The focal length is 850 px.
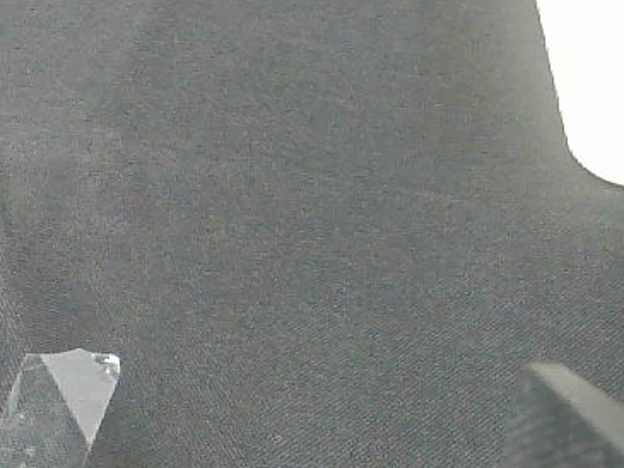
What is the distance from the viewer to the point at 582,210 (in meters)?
0.44

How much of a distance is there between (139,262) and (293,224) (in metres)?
0.08

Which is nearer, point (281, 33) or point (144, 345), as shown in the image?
point (144, 345)

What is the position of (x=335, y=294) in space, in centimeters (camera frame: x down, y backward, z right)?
(2.8, -39.5, 1.1)

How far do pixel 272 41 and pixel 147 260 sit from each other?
174 millimetres

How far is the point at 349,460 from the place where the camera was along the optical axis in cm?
34.6

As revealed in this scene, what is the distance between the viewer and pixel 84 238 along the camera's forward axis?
0.40 m

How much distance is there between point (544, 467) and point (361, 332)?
268 millimetres

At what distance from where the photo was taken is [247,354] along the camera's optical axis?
37.3 centimetres

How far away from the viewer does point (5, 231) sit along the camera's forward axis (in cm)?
40.1

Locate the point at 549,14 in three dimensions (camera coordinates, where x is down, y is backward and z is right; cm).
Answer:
(-12.3, -49.1, 13.3)

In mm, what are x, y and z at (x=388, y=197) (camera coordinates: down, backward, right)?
(-19, -434, 39)

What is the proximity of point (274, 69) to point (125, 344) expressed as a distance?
19.6 centimetres

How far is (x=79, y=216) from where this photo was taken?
41.1cm

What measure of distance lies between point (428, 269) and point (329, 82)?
136 mm

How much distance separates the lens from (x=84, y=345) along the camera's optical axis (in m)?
0.37

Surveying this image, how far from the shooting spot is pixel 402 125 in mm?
467

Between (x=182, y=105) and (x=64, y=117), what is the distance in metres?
0.06

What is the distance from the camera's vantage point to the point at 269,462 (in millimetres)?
343
